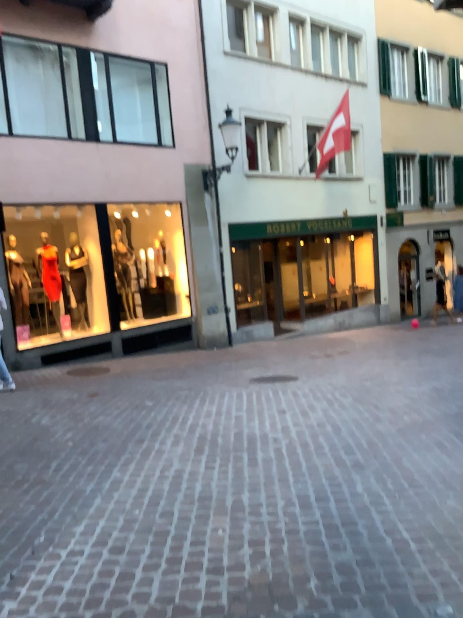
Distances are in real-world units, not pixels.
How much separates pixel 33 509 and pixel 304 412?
8.42 ft

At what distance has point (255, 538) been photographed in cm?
271

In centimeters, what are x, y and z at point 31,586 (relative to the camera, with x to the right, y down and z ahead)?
(-93, 133, 242)

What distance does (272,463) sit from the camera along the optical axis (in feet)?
12.3

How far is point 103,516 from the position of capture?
305 cm

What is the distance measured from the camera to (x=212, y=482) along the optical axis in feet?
11.3

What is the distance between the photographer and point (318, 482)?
3.37 meters

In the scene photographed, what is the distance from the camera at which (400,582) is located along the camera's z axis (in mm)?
2301

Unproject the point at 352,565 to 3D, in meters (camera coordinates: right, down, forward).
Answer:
(0.57, 1.24, 2.44)

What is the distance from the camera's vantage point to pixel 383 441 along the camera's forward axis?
4.10 metres

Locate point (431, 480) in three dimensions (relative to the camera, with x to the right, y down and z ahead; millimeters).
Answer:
(1316, 1164, 3371)

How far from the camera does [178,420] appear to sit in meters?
4.83

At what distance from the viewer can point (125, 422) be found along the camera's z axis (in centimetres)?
480

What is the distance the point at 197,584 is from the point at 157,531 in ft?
1.83
